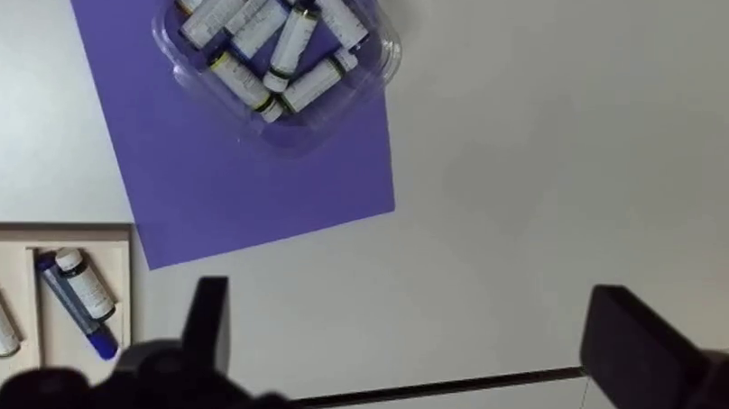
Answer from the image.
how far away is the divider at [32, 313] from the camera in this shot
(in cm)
Looks like 60.6 cm.
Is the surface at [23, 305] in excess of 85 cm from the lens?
No.
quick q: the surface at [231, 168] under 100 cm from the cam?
Yes.
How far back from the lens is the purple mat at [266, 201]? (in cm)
I'd say 65.0 cm.
